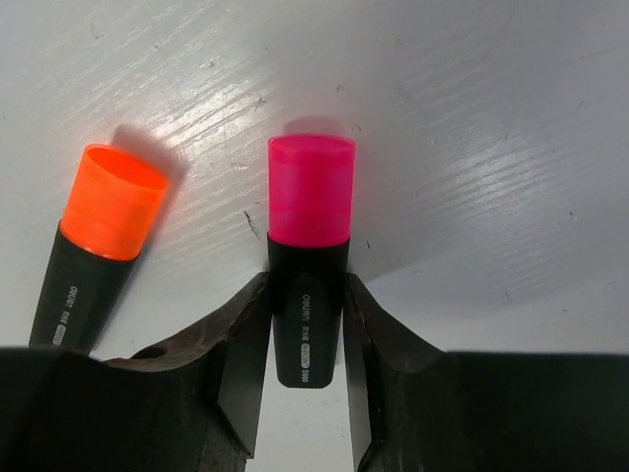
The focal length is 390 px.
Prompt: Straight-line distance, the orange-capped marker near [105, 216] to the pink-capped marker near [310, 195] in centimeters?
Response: 6.6

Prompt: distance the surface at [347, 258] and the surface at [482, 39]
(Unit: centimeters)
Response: 7.9

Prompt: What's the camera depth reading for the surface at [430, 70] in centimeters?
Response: 11.0

